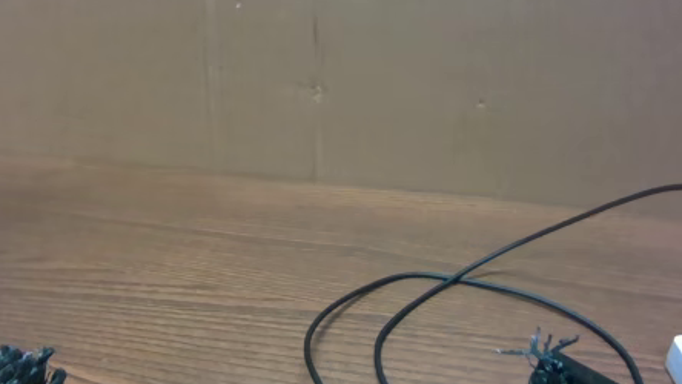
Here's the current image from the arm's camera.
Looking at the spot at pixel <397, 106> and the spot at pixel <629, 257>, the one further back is the spot at pixel <397, 106>.
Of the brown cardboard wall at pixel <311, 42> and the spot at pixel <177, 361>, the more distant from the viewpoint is the brown cardboard wall at pixel <311, 42>.
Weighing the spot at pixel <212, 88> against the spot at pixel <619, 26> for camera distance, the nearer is the spot at pixel <619, 26>.
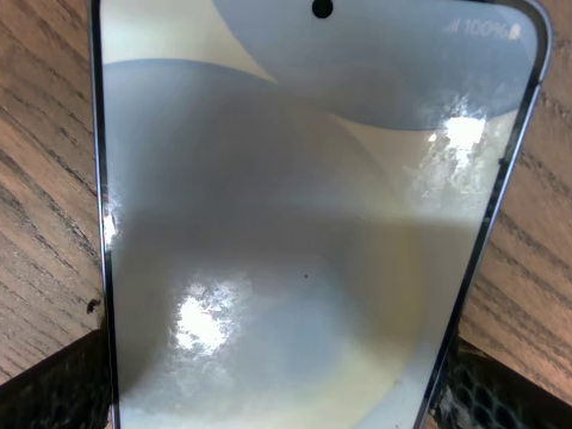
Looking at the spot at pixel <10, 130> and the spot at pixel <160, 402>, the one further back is the spot at pixel <160, 402>.
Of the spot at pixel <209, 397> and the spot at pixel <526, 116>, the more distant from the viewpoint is the spot at pixel <209, 397>.
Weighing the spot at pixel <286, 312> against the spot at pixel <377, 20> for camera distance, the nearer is the spot at pixel <377, 20>.
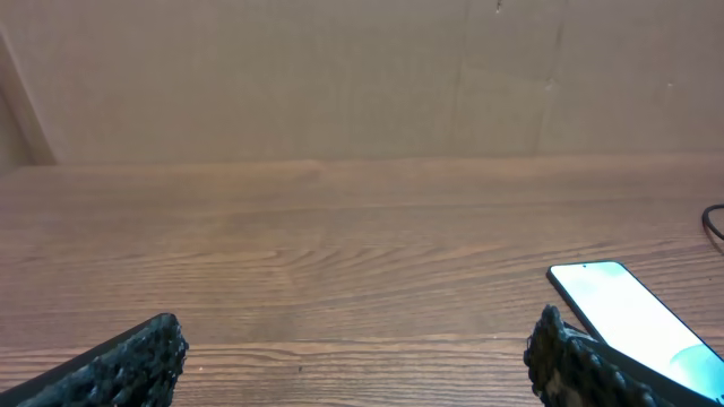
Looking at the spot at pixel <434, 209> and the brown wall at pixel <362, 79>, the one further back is the brown wall at pixel <362, 79>.
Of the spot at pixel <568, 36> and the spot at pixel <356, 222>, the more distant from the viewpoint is the spot at pixel <568, 36>.
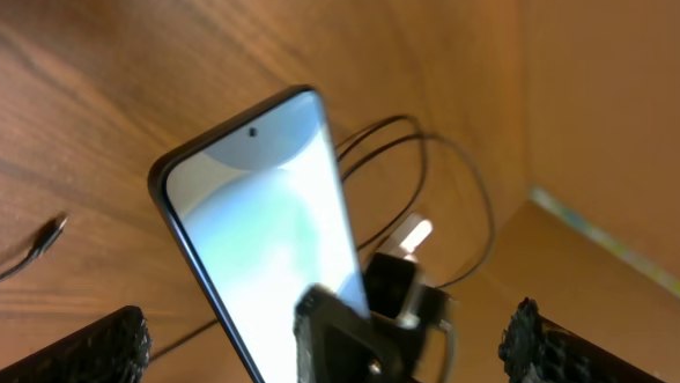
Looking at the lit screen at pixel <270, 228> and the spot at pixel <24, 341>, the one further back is the spot at pixel <24, 341>.
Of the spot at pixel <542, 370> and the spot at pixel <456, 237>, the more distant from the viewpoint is the spot at pixel <456, 237>.
